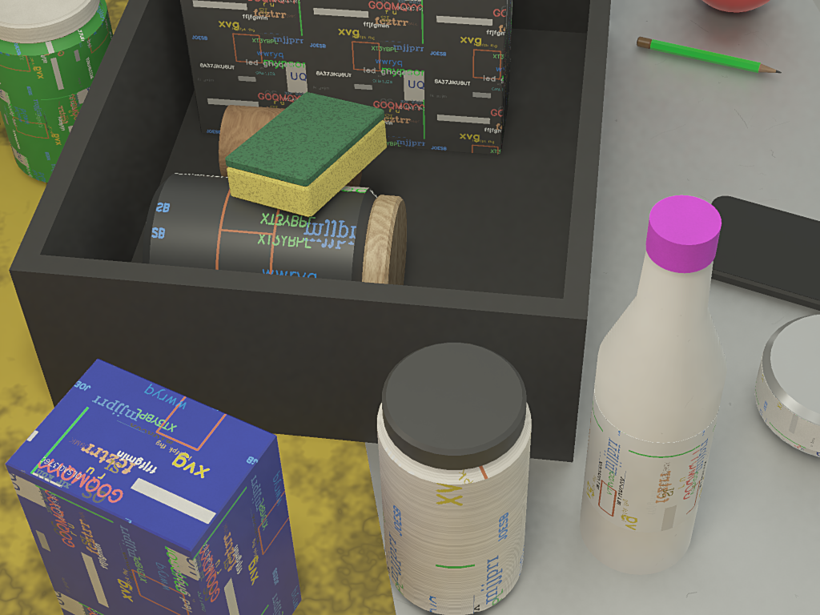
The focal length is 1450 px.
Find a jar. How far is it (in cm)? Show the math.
Position in the image: (454, 476)
Edge pixels: (380, 478), (528, 478)
Size in the image = 528 - 380 = 148 px
Actual size ≈ 7.0 cm
Distance from the camera = focal length · actual size / size in the image = 1450 · 7.0 / 148 = 68.6 cm
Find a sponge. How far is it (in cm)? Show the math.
Position in the image: (306, 154)
Edge pixels: (250, 201), (368, 105)
Size in the image = √((368 - 250)² + (201 - 105)²) = 152 px
Actual size ≈ 9.3 cm
Distance from the camera = focal length · actual size / size in the image = 1450 · 9.3 / 152 = 88.7 cm
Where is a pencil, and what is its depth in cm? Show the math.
Position in the image: (704, 55)
Edge pixels: (637, 41), (781, 72)
Size in the image = √((781 - 637)² + (72 - 41)²) = 147 px
Actual size ≈ 10.5 cm
Distance from the camera = focal length · actual size / size in the image = 1450 · 10.5 / 147 = 103.6 cm
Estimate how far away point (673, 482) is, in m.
0.70
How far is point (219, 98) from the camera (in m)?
0.98
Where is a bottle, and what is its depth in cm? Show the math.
Position in the image: (656, 399)
Edge pixels: (596, 372), (721, 397)
Size in the image = √((721 - 596)² + (397 - 372)²) = 127 px
Actual size ≈ 5.8 cm
Distance from the camera = focal length · actual size / size in the image = 1450 · 5.8 / 127 = 66.2 cm
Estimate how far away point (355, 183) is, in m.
0.94
